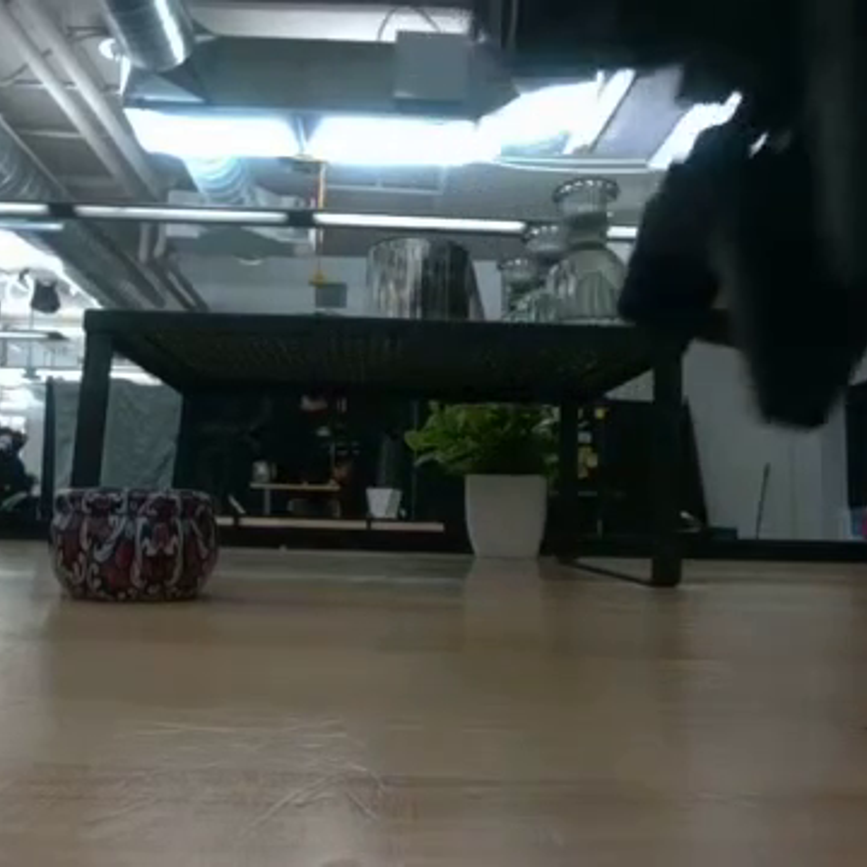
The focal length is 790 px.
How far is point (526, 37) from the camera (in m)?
0.19
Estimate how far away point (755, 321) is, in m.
0.15
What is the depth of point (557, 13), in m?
0.19
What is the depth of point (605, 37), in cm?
19.2
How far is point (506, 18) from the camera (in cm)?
18.6
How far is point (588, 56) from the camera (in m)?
0.20
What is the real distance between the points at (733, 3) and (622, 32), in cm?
2.5
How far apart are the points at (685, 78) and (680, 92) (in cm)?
0.4
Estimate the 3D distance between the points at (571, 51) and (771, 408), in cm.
10.7
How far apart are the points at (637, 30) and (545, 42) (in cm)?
2.2
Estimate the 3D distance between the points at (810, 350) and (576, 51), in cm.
9.8
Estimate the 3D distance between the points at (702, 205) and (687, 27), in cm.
4.7
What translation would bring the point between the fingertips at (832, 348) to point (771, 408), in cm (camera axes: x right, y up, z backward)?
-0.2, -0.9, -1.6
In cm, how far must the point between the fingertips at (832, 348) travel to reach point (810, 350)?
2.1
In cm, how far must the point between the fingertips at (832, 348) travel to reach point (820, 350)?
2.1
